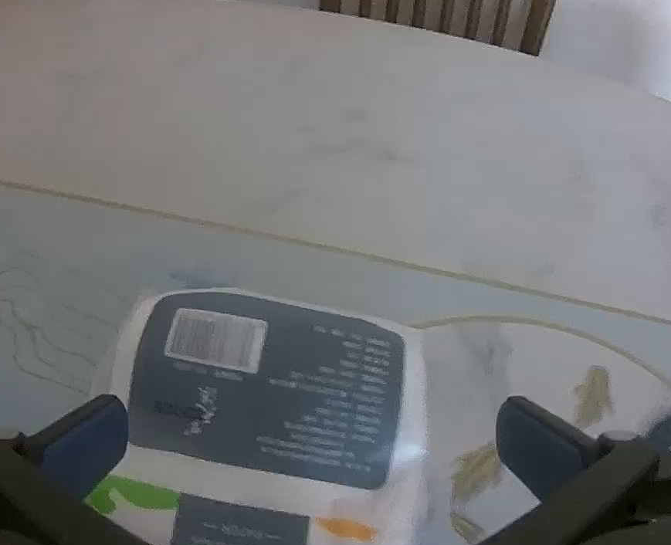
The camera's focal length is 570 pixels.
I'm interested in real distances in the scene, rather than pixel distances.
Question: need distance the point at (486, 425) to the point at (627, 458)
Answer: 6.4 inches.

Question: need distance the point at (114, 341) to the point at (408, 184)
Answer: 7.5 inches.

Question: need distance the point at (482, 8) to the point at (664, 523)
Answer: 43.5 inches.

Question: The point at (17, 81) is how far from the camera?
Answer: 15.8 inches.

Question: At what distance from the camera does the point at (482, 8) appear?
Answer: 39.2 inches.

